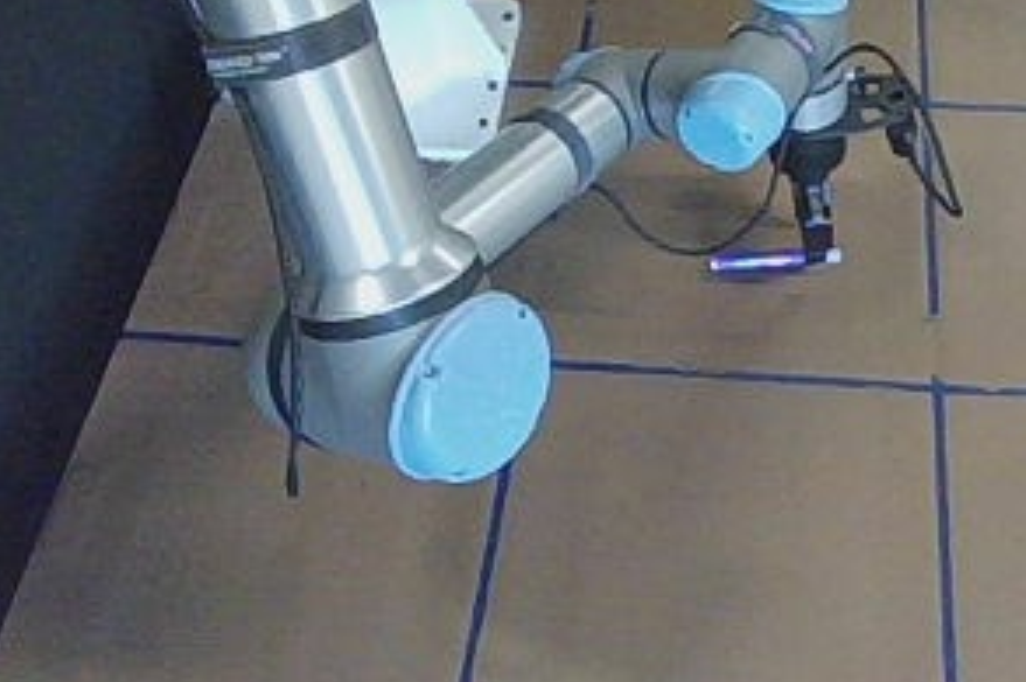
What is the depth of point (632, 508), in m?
1.159
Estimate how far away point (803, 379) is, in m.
1.242
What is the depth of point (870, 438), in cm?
120.3
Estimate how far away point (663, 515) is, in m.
1.154
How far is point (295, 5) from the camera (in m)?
0.659
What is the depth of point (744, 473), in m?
1.183
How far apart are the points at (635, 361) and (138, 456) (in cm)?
46.8
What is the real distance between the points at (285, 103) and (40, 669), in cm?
63.3
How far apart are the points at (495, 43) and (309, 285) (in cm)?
80.6
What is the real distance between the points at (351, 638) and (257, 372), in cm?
34.1
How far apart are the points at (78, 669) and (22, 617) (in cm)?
7.9
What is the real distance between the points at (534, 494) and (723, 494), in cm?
17.1
